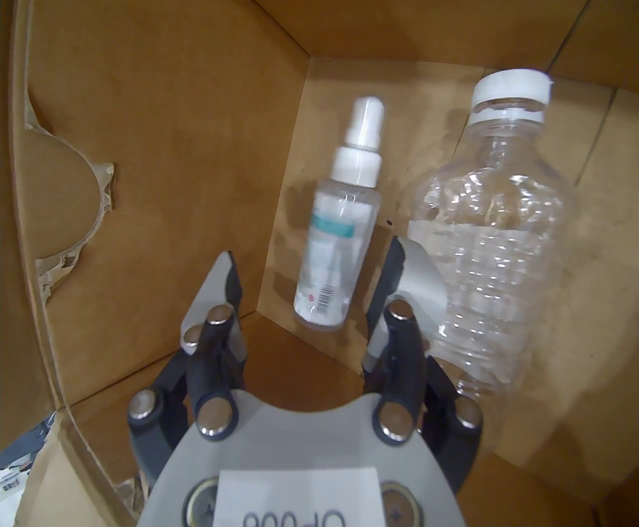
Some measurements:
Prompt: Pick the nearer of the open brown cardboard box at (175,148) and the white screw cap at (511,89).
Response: white screw cap

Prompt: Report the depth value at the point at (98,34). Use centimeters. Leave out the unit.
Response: 7.5

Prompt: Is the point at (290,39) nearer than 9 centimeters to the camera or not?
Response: no

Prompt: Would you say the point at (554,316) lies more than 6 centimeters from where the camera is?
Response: yes

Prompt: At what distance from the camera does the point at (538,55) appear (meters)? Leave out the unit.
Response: 0.095

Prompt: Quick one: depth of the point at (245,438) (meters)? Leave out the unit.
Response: 0.054

